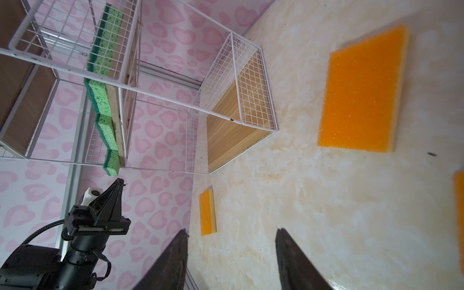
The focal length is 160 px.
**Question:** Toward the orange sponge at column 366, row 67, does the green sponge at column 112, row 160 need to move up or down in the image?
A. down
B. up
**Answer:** B

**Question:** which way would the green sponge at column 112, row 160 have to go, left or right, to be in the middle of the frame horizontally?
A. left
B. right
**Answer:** B

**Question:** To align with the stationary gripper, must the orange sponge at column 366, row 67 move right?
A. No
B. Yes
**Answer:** A

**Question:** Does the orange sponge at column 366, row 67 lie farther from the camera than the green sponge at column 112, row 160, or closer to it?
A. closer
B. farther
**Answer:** A

